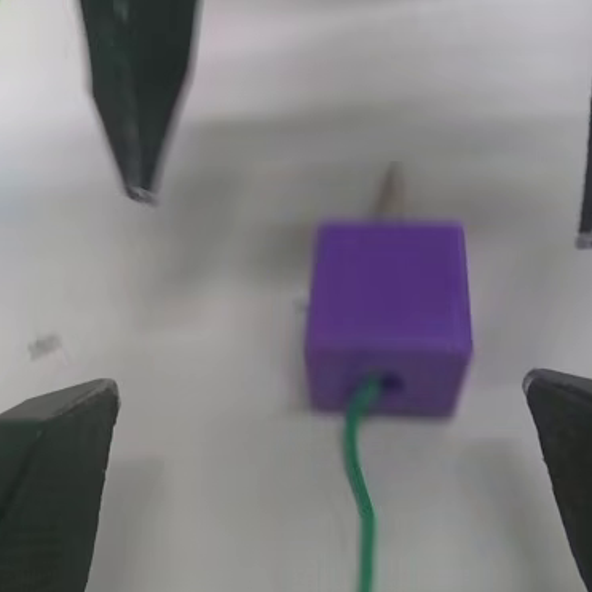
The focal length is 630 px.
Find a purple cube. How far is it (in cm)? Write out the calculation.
Position in the image: (388, 299)
Edges: (388, 222), (388, 412)
Size in pixels = 412 - 222 = 190 px
True size ~ 3.6 cm
Distance = focal length * true size / size in pixels = 630 * 3.6 / 190 = 11.9 cm
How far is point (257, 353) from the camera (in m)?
0.138
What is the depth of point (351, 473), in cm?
12.1
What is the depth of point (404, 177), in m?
0.161
